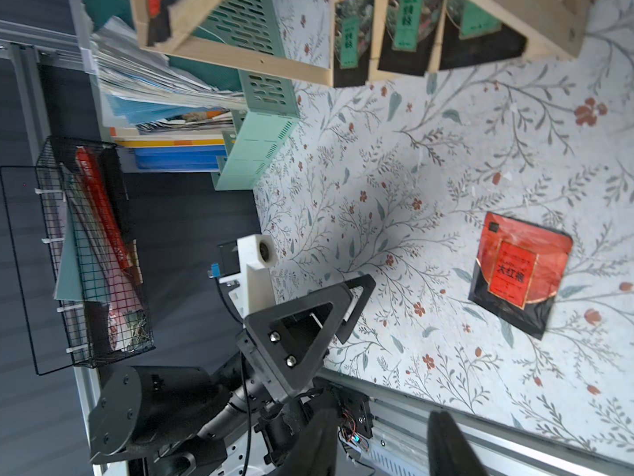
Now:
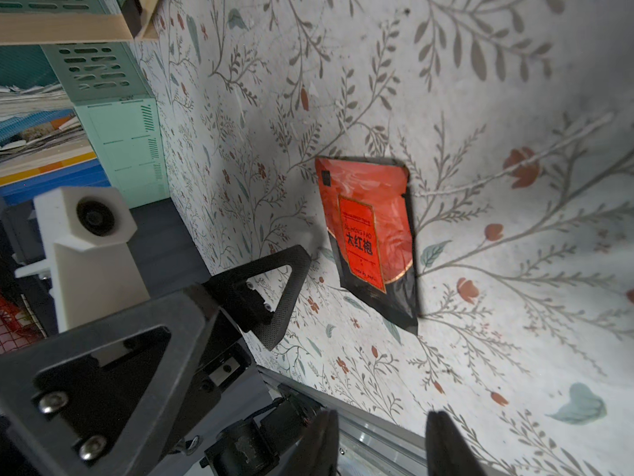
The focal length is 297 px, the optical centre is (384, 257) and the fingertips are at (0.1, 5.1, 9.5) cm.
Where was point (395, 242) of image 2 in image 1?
[547, 278]
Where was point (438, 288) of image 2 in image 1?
[568, 312]
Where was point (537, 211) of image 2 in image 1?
out of view
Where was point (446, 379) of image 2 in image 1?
[548, 375]
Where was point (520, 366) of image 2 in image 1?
[619, 368]
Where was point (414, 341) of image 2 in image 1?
[528, 346]
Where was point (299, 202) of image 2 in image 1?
[450, 234]
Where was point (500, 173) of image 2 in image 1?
out of view
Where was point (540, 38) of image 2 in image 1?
out of view
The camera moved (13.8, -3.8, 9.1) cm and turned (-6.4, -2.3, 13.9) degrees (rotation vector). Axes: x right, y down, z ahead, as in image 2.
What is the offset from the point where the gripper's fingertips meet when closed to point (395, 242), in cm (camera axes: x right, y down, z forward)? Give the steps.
In image 1: (547, 278)
Lens distortion: small
With the camera's turn undone = (547, 278) rotated by (6.4, 2.3, -13.9) degrees = (560, 203)
Disparity in x = 560 - 395 = 165 px
Pixels from centre = 560 - 384 = 176 px
Depth = (focal length × move right - pixels from centre × move ahead) / disparity = (297 × 13.8 - 176 × 9.1) / 165 = (4098.6 - 1601.6) / 165 = 2497 / 165 = 15.1 cm
Right of the camera = (x - centre x) × depth / focal length = (395 - 384) × 15.1 / 297 = 0.6 cm
Down from the camera = (y - centre y) × depth / focal length = (242 - 257) × 15.1 / 297 = -0.8 cm
From the fingertips = (right, down, depth) - fingertips = (0.6, -0.8, 15.1) - (0.1, 5.1, 9.5) = (0.5, -5.9, 5.6) cm
Would closing now pinch that exact spot? no
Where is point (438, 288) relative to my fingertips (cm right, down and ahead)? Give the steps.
In image 1: (568, 312)
Lens distortion: small
With the camera's turn undone = (568, 312) rotated by (6.4, 2.3, -13.9) degrees = (588, 232)
Disparity in x = 588 - 438 = 150 px
Pixels from centre = 588 - 384 = 204 px
Depth = (focal length × move right - pixels from centre × move ahead) / disparity = (297 × 13.8 - 204 × 9.1) / 150 = (4098.6 - 1856.4) / 150 = 2242.2 / 150 = 14.9 cm
Right of the camera = (x - centre x) × depth / focal length = (438 - 384) × 14.9 / 297 = 2.7 cm
Down from the camera = (y - centre y) × depth / focal length = (288 - 257) × 14.9 / 297 = 1.6 cm
From the fingertips = (right, down, depth) - fingertips = (2.7, 1.6, 14.9) - (0.1, 5.1, 9.5) = (2.6, -3.5, 5.4) cm
Would closing now pinch that exact spot? no
